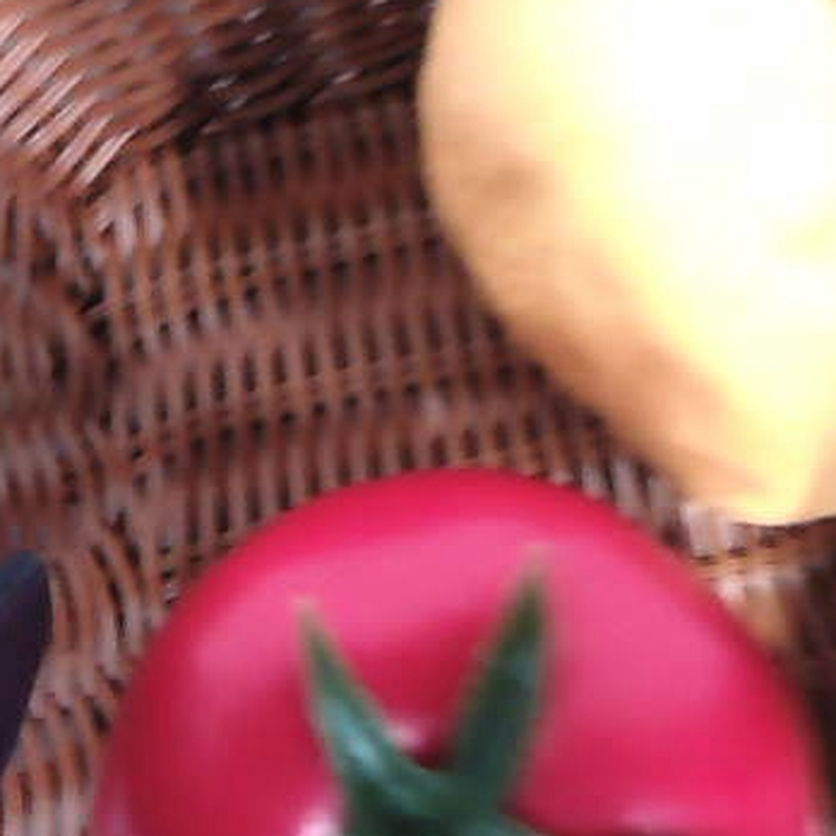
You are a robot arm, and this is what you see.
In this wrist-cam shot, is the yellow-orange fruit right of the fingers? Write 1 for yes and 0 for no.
1

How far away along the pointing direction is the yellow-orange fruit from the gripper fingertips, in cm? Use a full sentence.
Counting only the direction the gripper points, the yellow-orange fruit is ahead of the jaw tips by 2.6 cm.

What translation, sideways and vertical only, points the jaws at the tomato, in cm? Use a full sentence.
In the plane normal to the approach direction, the tool must move to align with the tomato by 0.1 cm left and 0.6 cm down.

